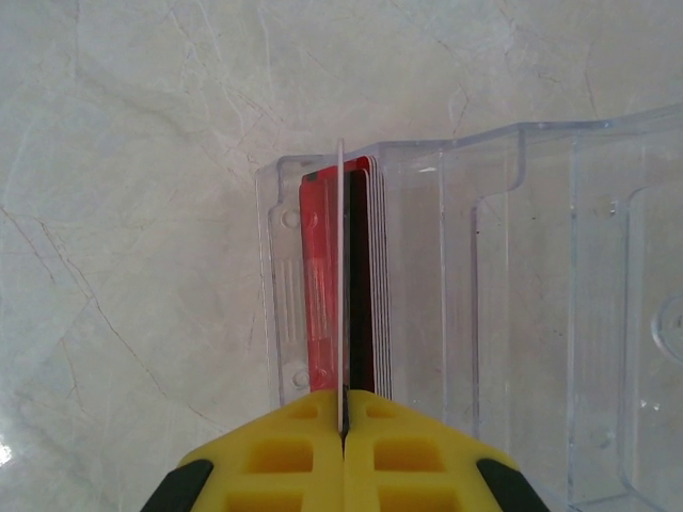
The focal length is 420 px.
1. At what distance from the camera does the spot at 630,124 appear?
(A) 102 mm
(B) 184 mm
(B)
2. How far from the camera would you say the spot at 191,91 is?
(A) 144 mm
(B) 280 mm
(A)
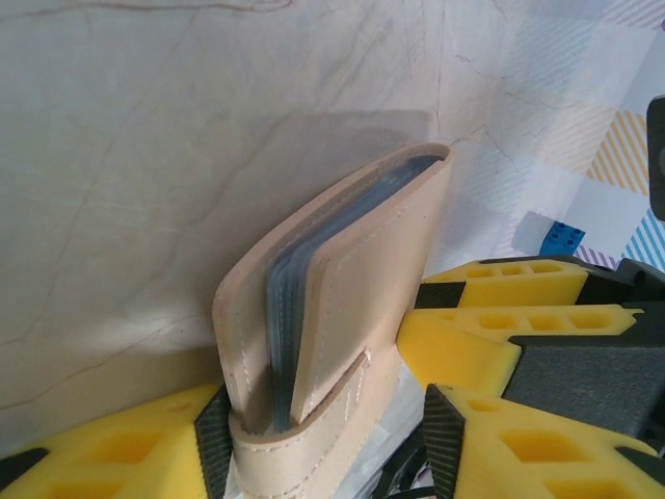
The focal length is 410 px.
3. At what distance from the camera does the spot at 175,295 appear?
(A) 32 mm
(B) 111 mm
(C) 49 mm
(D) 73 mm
(D)
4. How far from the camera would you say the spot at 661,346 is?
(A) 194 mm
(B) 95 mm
(B)
